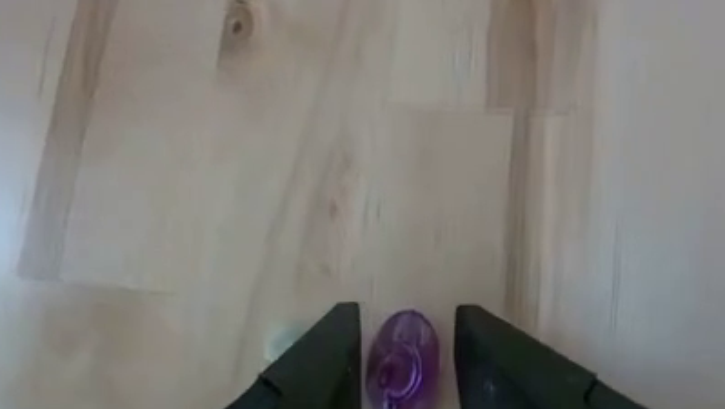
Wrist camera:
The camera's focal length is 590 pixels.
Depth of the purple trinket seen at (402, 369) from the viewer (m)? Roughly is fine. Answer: 0.11 m
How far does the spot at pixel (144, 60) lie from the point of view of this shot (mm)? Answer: 148 mm
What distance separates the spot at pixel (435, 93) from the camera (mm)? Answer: 131 mm
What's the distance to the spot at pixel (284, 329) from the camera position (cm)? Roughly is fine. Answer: 13 cm
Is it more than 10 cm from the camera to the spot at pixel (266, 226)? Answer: yes
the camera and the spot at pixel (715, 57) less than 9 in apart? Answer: yes
